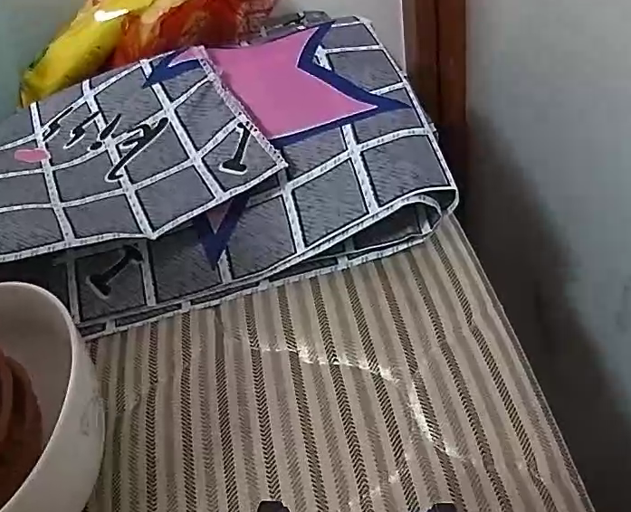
Tell me how far it is between the point at (x=428, y=279) and the point at (x=223, y=450). Answer in meters. Answer: I get 0.124 m.
Give me the depth of the point at (x=223, y=450). Answer in meters. Answer: Close to 0.205 m.
I'd like to know the distance between the point at (x=358, y=213) and the point at (x=289, y=279). Answer in meters. Answer: The distance is about 0.047 m.
How far away from the viewer does the point at (x=358, y=213) sit? Answer in meters. Answer: 0.254 m.
Distance of the point at (x=155, y=337) from the lens? Answer in meters. Answer: It's roughly 0.255 m from the lens.
Work out how far the point at (x=289, y=279) is from the camera's viewpoint. Answer in meters. Answer: It's roughly 0.270 m from the lens.
